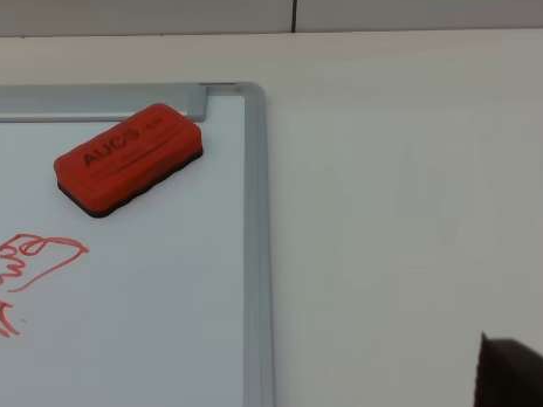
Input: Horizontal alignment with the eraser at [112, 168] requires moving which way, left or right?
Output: left
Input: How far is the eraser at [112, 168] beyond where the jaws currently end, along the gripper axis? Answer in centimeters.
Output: 39.4
